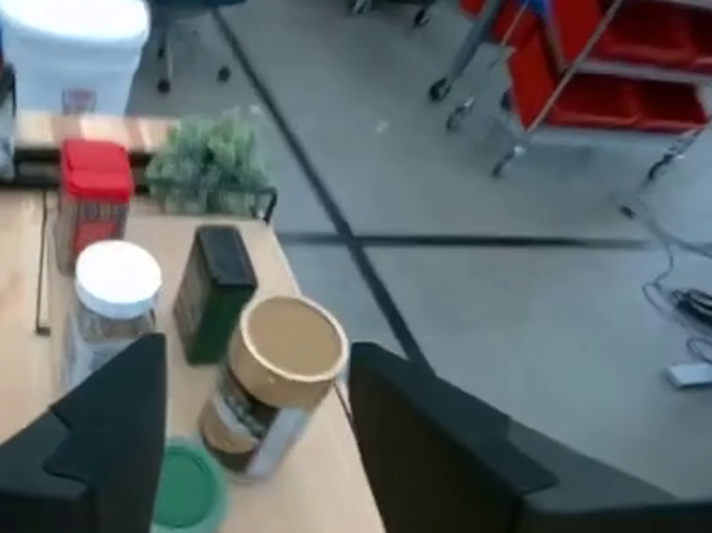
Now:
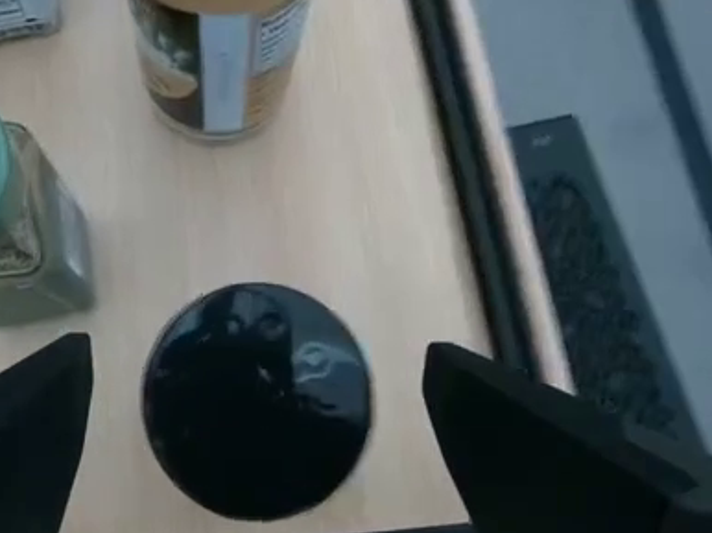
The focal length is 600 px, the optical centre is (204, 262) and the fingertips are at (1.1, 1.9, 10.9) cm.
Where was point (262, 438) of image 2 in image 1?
out of view
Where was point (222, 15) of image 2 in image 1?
[293, 409]
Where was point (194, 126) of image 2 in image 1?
[237, 471]
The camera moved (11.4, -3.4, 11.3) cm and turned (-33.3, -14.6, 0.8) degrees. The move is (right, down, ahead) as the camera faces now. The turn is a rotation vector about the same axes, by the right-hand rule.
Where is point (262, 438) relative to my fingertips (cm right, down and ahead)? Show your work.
In image 1: out of view, so can't triangulate
Depth: about 10.6 cm
Right of the camera = (x - centre x) * depth / focal length = (262 - 204) * 10.6 / 600 = 1.0 cm
Down from the camera = (y - centre y) * depth / focal length = (438 - 262) * 10.6 / 600 = 3.1 cm
Offset = (right, down, depth) - fingertips = (1.0, 3.1, 10.6) - (1.1, 1.9, 10.9) = (-0.1, 1.2, -0.3) cm
Would closing now pinch that exact spot? maybe
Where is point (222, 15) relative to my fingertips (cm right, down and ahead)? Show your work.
In image 1: (293, 409)
Lens distortion: small
Without the rotation = (293, 409) rotated by (33.3, 14.6, -0.8) degrees = (469, 42)
Disparity in x = 469 - 222 = 247 px
Pixels from centre = 469 - 204 = 265 px
Depth = (focal length * move right - pixels from centre * move ahead) / disparity = (600 * 11.4 - 265 * 11.3) / 247 = (6840 - 2994.5) / 247 = 3845.5 / 247 = 15.6 cm
Right of the camera = (x - centre x) * depth / focal length = (222 - 204) * 15.6 / 600 = 0.5 cm
Down from the camera = (y - centre y) * depth / focal length = (15 - 262) * 15.6 / 600 = -6.4 cm
Offset = (right, down, depth) - fingertips = (0.5, -6.4, 15.6) - (1.1, 1.9, 10.9) = (-0.6, -8.3, 4.7) cm
Would closing now pinch that exact spot? no
